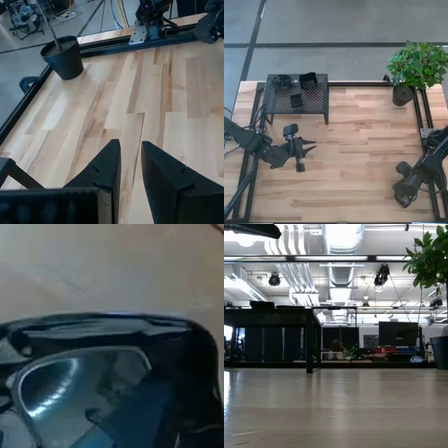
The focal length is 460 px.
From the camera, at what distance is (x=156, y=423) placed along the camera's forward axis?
0.250 feet

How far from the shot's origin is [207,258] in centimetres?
9.9

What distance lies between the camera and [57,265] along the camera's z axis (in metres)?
0.113

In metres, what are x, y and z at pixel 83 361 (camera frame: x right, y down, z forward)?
(-0.006, 0.005, 0.101)

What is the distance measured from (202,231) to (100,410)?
0.147ft

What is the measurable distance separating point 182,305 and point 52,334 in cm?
3.1

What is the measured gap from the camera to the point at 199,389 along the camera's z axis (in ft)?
0.325

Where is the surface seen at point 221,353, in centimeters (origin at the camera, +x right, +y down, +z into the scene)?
(2.7, 0.4, 11.1)

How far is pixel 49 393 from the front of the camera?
0.341ft

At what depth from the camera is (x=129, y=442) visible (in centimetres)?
6.9

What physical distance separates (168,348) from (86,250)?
0.101 ft

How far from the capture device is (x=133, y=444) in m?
0.069

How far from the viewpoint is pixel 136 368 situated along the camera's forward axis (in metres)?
0.099

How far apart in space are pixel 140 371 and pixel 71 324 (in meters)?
0.019

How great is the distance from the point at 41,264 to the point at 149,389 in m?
0.044

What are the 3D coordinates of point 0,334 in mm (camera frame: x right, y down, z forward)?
(-24, 0, 106)

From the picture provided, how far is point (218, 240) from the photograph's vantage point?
0.314ft
